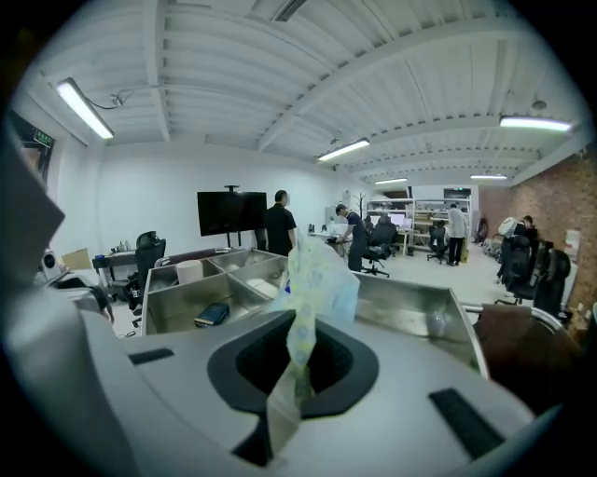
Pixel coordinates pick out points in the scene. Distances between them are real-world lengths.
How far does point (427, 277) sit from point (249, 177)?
413.5 cm

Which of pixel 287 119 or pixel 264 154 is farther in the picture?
pixel 264 154

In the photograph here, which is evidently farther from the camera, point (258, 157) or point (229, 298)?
point (258, 157)

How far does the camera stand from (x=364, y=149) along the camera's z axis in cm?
297.6

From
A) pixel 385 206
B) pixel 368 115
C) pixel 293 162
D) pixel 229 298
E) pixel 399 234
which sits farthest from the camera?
pixel 385 206

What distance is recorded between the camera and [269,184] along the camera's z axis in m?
2.98

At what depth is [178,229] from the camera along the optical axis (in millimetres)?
2074

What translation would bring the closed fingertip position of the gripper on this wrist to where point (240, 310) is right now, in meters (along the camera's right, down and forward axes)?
(-0.145, 0.138, 0.222)

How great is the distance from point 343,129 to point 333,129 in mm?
200

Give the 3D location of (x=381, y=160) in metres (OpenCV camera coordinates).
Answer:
(2.417, -2.269, 3.498)

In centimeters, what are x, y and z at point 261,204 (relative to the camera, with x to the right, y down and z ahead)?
(-72.5, -65.2, 266.9)

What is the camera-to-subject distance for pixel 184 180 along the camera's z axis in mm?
2035

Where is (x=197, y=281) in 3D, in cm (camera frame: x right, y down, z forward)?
(-26.6, 11.6, 31.4)

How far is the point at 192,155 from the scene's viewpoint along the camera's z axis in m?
2.05

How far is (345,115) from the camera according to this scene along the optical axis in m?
1.85

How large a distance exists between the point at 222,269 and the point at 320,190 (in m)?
3.73

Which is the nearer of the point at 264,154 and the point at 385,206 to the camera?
the point at 264,154

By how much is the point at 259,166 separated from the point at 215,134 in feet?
3.65

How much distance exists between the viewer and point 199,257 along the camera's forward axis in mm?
685

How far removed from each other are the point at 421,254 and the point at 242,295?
16.534ft

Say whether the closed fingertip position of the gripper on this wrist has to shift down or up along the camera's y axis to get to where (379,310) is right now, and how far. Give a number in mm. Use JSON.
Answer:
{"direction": "down", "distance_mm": 131}

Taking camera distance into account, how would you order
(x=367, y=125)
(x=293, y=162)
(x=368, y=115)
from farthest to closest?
1. (x=293, y=162)
2. (x=367, y=125)
3. (x=368, y=115)

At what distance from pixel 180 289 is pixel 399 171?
5.78 m

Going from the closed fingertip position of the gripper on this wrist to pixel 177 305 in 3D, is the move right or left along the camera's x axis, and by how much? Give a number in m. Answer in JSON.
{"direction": "left", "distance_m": 0.300}

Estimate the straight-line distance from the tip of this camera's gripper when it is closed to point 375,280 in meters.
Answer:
0.31

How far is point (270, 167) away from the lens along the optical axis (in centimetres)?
295.5

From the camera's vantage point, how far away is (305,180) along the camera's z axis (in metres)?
3.47
